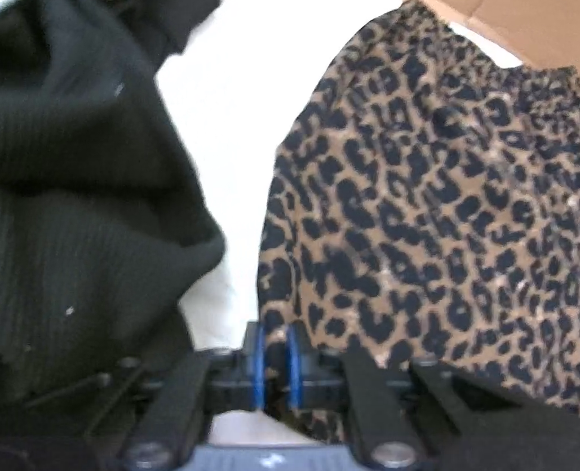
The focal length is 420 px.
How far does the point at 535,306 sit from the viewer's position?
24.9 centimetres

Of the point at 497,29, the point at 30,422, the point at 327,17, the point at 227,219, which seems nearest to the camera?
the point at 30,422

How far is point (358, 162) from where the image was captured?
0.237 meters

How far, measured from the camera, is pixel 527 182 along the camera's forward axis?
28.3 cm

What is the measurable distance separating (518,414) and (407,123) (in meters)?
0.230

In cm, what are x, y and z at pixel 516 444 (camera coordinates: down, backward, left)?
(3.9, -6.2, -4.2)

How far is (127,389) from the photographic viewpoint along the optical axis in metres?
0.085

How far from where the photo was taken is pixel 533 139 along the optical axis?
31.6cm

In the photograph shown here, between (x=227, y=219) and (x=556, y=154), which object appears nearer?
(x=227, y=219)

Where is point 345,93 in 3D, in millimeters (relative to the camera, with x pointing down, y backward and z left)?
(-90, -255, -36)

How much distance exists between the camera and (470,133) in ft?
0.914

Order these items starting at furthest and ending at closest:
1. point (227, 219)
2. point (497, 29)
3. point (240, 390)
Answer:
point (497, 29)
point (227, 219)
point (240, 390)

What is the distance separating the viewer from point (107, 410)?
7.5 cm

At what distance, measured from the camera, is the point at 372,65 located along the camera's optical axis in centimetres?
27.6

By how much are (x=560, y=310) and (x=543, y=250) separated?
4.6 cm

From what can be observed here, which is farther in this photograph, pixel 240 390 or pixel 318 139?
pixel 318 139

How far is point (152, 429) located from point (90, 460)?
1.5cm

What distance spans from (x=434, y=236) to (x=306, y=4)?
0.642 ft

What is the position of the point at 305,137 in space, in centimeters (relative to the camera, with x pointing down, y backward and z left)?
(-5.4, -22.6, -0.9)

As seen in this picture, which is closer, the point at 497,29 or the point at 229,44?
the point at 229,44

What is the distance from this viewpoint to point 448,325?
0.220 meters

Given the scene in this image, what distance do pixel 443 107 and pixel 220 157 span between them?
17.2cm

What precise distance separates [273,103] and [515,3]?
0.483 m
